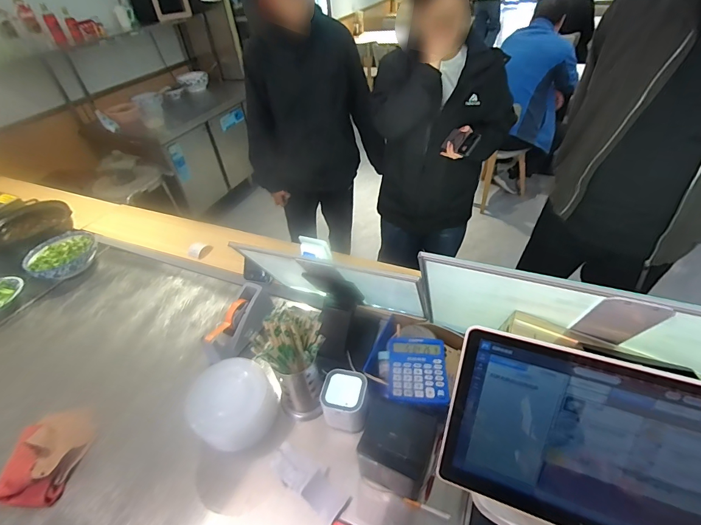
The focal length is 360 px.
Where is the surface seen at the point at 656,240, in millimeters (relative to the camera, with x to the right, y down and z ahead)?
(811, -57, 944)

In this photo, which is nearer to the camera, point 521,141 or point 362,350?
point 362,350

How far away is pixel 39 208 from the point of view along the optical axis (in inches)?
58.55

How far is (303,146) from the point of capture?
4.756 ft

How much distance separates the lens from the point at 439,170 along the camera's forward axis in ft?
4.122

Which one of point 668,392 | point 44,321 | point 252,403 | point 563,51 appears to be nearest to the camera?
point 668,392

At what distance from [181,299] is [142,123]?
191.5 cm

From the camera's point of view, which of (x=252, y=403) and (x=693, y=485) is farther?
(x=252, y=403)

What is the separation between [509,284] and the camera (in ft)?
1.786

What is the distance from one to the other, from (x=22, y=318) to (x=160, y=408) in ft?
2.126

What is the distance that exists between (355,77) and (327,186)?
46.5cm

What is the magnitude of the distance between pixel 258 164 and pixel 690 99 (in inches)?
57.55

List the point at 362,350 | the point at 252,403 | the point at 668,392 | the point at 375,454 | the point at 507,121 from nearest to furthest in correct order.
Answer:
the point at 668,392
the point at 375,454
the point at 252,403
the point at 362,350
the point at 507,121

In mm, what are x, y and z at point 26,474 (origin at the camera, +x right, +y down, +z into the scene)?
(-659, 433, 725)

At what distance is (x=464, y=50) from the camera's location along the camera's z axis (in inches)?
44.52

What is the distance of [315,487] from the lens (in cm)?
68.6

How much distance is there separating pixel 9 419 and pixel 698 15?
1687 millimetres

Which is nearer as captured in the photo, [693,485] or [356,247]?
[693,485]

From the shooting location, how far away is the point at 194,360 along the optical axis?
0.915 metres

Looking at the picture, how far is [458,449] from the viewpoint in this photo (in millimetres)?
478

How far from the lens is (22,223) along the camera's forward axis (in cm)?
136.1

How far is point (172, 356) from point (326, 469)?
524 mm

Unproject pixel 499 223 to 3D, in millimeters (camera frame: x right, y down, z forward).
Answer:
(979, -253, 2337)
